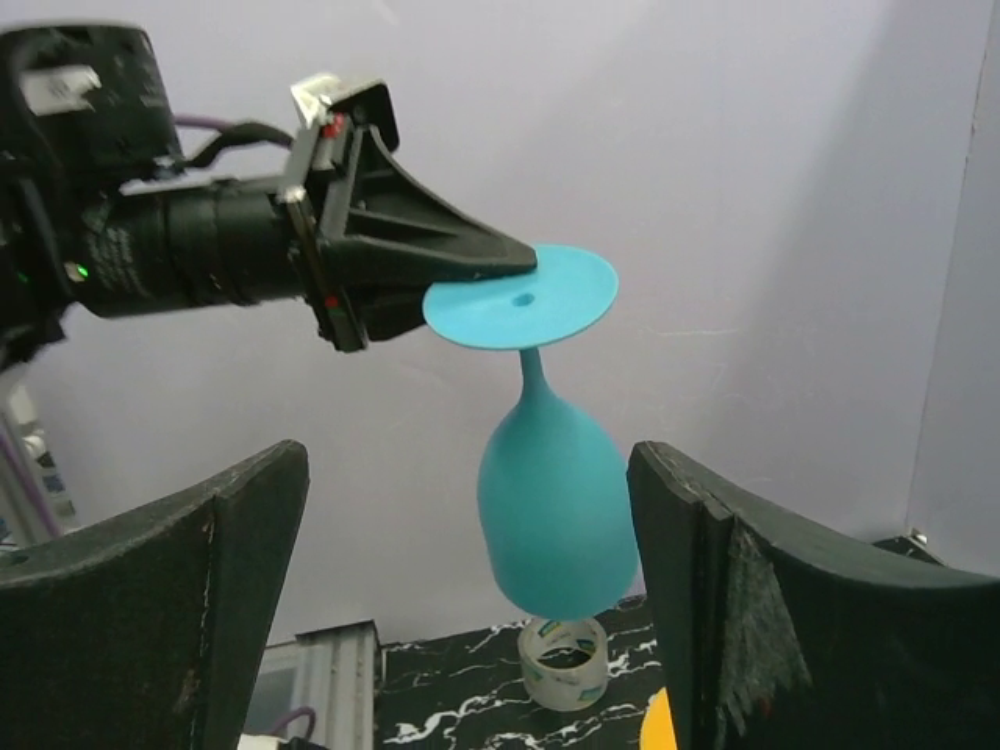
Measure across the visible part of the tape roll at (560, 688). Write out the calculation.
Real size ≈ 8.9 cm
Edge pixels: (521, 664), (607, 664)
Apparent size = 607 − 521 = 86 px
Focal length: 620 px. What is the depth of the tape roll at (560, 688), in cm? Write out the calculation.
Depth = focal length × real size ÷ apparent size = 620 × 8.9 ÷ 86 = 64.2 cm
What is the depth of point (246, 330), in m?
0.616
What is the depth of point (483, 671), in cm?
68.4
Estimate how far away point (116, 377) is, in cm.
61.0
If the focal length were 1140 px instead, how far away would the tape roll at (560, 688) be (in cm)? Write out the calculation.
Depth = focal length × real size ÷ apparent size = 1140 × 8.9 ÷ 86 = 118.0 cm
